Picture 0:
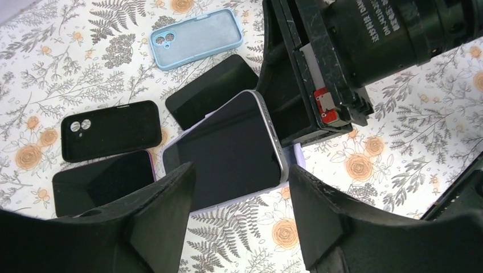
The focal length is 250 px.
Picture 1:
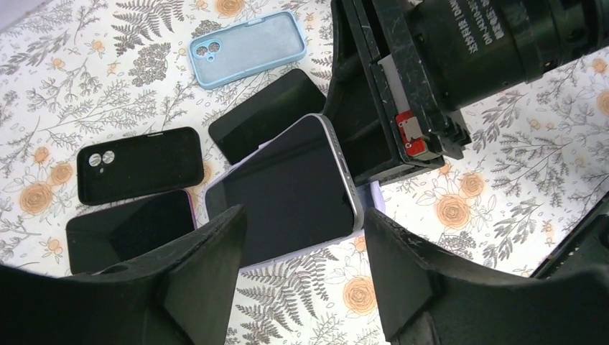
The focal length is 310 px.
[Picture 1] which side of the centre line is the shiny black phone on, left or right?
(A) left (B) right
(A)
